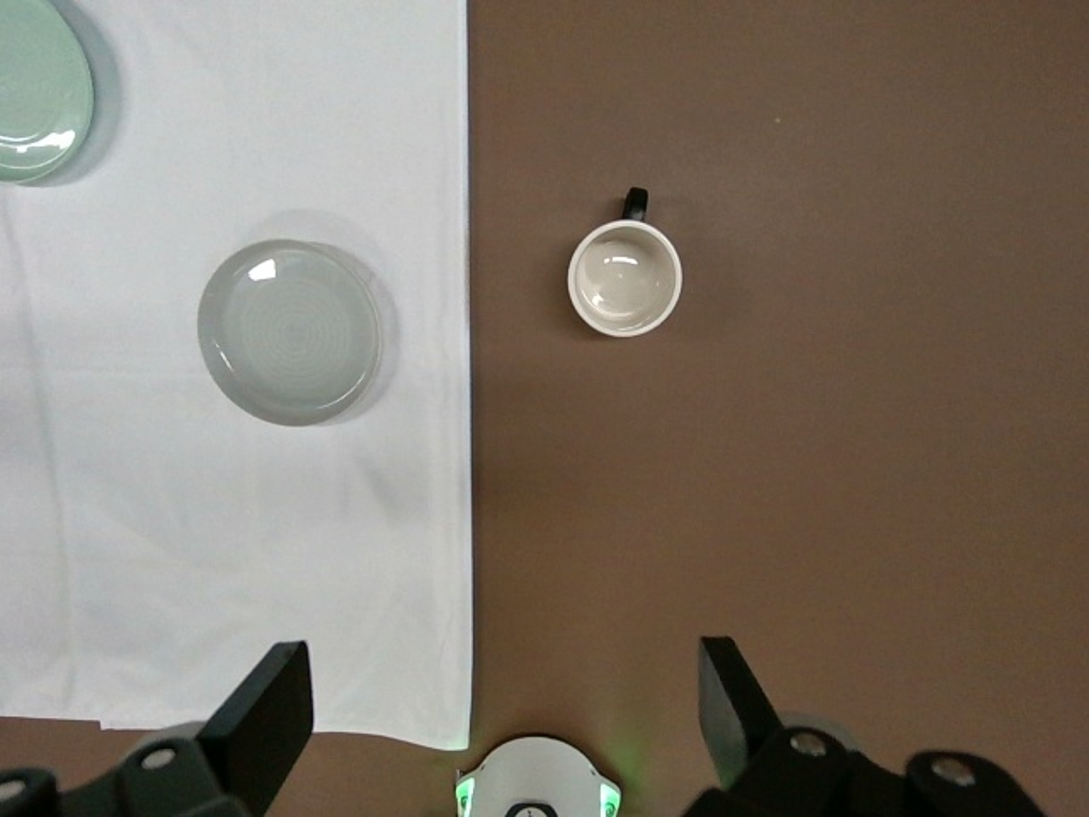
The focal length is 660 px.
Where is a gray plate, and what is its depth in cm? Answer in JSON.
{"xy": [290, 332], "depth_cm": 65.6}
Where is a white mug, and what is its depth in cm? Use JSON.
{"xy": [623, 278], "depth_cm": 62.8}
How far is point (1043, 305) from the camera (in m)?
0.610
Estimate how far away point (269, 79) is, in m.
0.615
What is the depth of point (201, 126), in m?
0.628
